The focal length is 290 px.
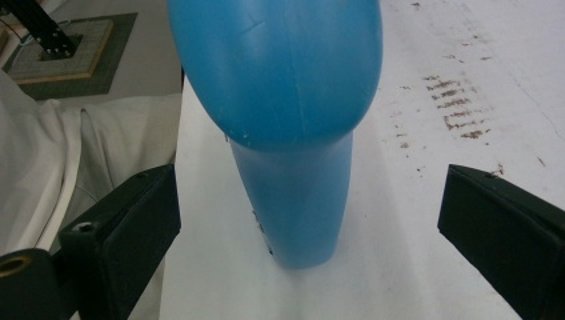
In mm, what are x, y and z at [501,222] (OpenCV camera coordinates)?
(55, 16, 72)

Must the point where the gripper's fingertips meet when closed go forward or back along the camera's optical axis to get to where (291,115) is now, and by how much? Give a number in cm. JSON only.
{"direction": "back", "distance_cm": 5.1}

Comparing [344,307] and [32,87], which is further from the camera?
[32,87]

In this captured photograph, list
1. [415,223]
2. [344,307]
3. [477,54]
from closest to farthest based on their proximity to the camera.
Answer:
[344,307]
[415,223]
[477,54]

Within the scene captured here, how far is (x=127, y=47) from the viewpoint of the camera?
1409 millimetres

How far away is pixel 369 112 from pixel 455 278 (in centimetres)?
13.7

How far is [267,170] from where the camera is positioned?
81 mm

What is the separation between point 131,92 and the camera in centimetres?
124.0

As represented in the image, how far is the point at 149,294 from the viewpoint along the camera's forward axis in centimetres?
29.5

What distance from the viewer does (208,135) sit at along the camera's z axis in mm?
250

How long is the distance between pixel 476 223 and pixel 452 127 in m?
0.178

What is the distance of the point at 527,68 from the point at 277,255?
0.277m

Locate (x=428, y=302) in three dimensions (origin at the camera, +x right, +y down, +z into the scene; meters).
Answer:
(0.086, 0.084, 0.169)

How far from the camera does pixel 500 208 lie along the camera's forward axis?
7.2 centimetres

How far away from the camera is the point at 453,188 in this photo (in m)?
0.088

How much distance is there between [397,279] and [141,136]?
1.271 ft

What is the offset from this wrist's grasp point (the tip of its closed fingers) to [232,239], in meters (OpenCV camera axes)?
(-0.043, 0.049, 0.088)

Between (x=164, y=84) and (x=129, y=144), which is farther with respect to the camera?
(x=164, y=84)

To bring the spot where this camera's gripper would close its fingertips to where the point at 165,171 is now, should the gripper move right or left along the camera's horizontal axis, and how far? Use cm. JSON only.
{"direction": "left", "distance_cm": 4.4}

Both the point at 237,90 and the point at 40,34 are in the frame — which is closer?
the point at 237,90

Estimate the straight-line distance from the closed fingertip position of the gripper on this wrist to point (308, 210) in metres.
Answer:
0.015

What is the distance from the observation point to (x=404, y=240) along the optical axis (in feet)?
0.619

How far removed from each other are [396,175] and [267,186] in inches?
6.03

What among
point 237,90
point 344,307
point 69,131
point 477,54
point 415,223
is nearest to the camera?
point 237,90

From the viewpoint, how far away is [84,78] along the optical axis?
131.6cm

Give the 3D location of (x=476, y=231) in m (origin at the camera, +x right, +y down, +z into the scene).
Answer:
(0.054, 0.020, 0.080)

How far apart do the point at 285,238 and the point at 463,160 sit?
0.538 feet
